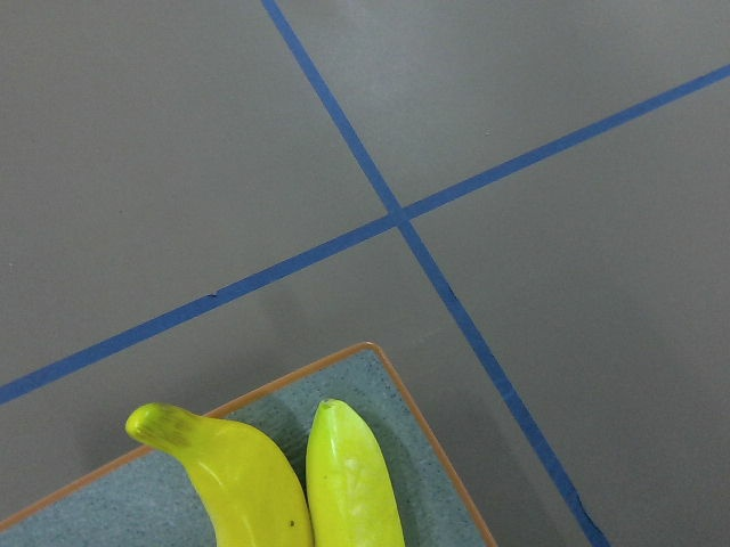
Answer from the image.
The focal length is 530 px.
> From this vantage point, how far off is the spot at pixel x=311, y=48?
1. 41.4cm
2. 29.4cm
1. 41.4cm
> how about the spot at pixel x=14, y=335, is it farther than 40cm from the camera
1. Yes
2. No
2. No
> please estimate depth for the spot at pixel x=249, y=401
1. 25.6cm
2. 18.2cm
1. 25.6cm
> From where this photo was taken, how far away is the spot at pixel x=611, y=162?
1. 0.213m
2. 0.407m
2. 0.407m
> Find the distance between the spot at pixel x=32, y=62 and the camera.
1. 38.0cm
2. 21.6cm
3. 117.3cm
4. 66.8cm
1. 38.0cm
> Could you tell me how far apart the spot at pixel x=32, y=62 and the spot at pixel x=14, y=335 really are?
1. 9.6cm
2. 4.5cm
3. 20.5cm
3. 20.5cm
